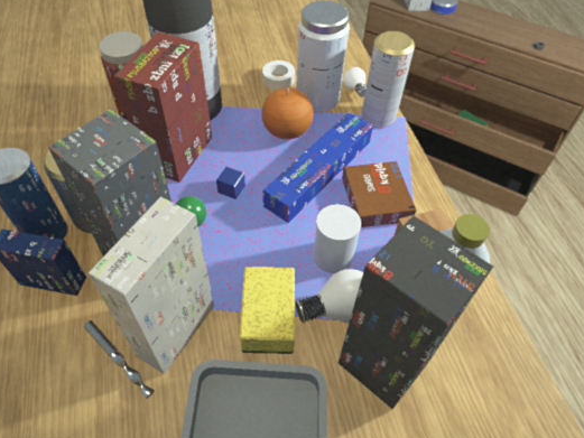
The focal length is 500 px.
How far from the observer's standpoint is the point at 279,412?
0.502 m

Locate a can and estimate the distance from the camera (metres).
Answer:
[387, 77], 0.685 metres

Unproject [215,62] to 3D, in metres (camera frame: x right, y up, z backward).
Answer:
(-0.109, 0.224, -0.705)

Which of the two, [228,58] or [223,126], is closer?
[223,126]

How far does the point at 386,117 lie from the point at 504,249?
118.5 centimetres

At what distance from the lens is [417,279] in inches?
14.58

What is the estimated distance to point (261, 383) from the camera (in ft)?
1.703

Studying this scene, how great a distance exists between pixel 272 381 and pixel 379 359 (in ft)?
0.411

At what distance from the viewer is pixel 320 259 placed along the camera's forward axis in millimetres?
593

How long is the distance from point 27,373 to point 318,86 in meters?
0.527

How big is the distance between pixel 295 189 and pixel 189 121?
16.8cm

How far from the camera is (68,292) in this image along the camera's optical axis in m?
0.572

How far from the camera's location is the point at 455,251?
1.268 ft

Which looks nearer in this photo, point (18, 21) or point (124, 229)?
point (124, 229)

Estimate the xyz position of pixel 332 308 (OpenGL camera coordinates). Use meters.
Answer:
(0.043, -0.095, -0.531)

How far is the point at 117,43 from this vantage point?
671 mm

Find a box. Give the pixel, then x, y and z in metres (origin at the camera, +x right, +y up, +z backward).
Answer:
(408,307), at (0.086, -0.065, -0.371)

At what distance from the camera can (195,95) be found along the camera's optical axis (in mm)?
645

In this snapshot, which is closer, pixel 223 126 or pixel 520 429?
pixel 520 429
